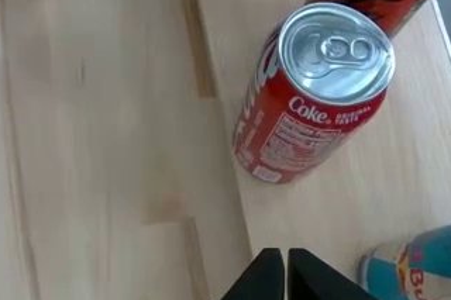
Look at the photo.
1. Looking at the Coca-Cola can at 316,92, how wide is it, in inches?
2.3 inches.
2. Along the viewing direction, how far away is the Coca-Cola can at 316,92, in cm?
20.5 centimeters.
